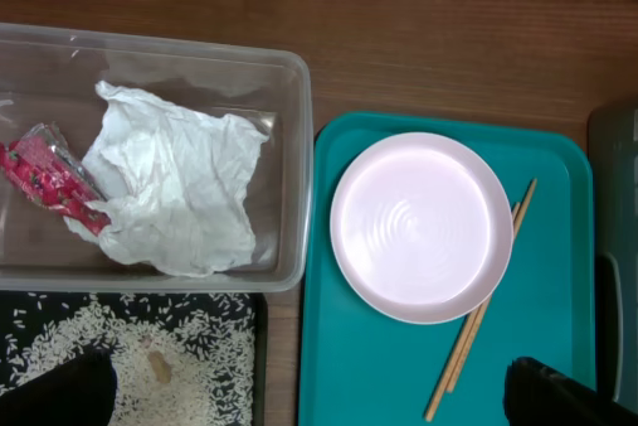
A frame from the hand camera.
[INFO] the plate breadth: 0.186 metres.
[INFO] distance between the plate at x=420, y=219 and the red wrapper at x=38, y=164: 0.354 metres.
